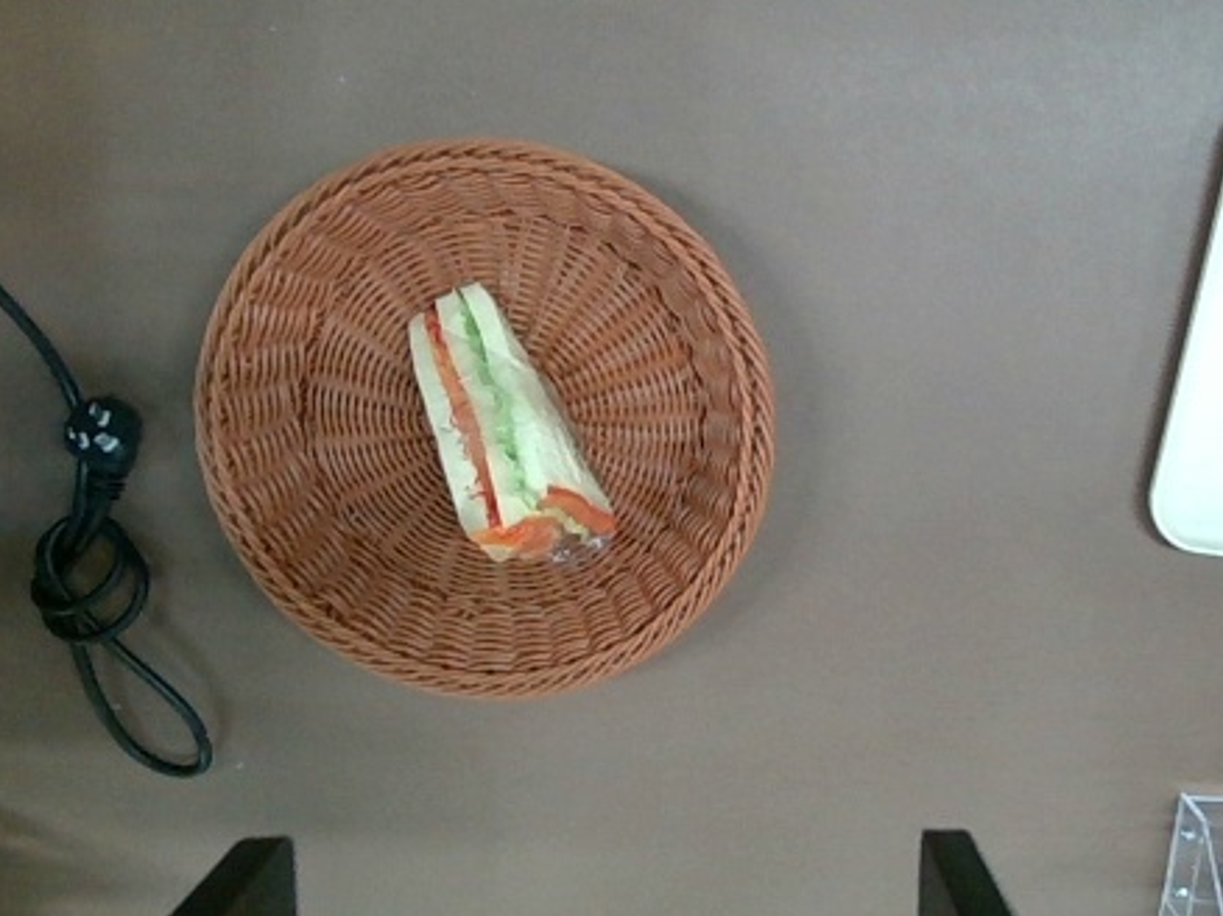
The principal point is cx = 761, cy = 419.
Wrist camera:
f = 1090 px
Question: where is the sandwich relative to the camera? answer as x, y, z in mm, using x right, y down, z forward.
Answer: [-121, 4, 509]

